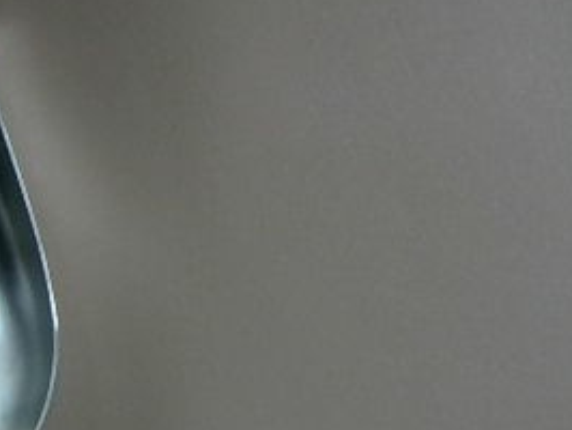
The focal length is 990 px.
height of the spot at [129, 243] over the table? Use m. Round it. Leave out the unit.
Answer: 0.00
